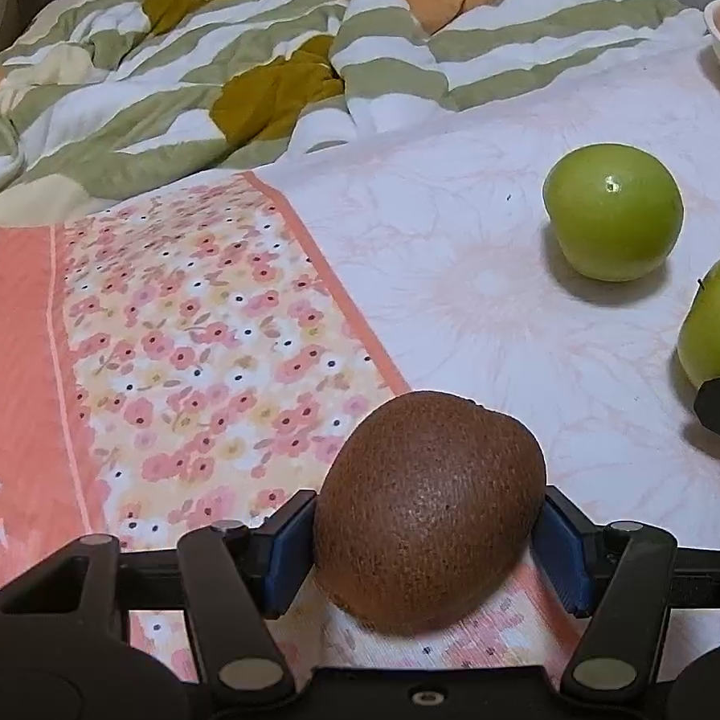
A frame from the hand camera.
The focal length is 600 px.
How wide is the brown fuzzy kiwi from the gripper's point of view (centimetres)? around 5.1 cm
how far away is the brown fuzzy kiwi from the camera in this shot
Give it in centimetres. around 13.1 cm
